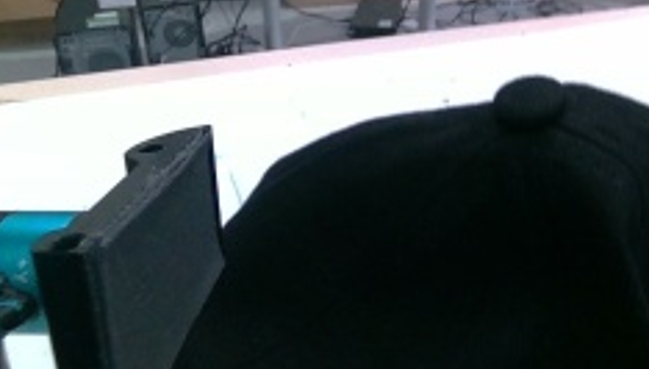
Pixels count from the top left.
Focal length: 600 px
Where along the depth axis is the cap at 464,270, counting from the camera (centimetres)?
I'd say 13.1 cm.
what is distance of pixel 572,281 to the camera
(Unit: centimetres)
11.9 cm or so.
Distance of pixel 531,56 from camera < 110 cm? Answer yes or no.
Yes.
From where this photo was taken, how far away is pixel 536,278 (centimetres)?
I'd estimate 12.3 cm.
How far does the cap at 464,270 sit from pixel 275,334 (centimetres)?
Around 4.9 cm.
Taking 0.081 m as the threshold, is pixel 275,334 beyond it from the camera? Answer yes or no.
Yes.
